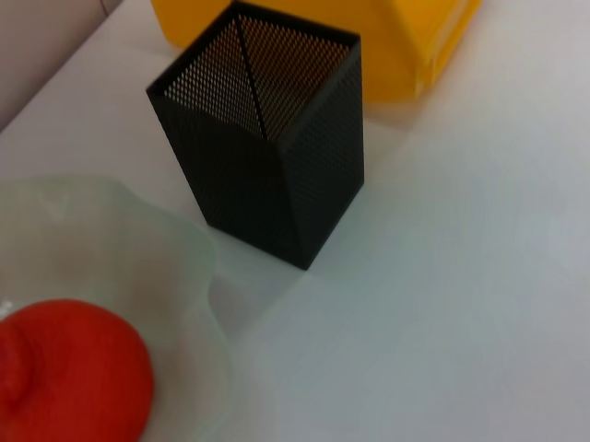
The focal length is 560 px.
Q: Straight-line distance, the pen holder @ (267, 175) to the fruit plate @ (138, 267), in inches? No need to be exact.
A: 4 inches.
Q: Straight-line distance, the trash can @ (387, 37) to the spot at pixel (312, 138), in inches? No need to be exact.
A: 4 inches.
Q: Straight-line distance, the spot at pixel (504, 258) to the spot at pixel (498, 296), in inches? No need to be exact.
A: 1 inch.
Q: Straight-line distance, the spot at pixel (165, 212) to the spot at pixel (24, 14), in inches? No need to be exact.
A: 9 inches.
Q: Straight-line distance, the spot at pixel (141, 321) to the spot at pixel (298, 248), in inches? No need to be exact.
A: 4 inches.
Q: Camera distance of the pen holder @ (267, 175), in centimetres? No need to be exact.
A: 25 centimetres.
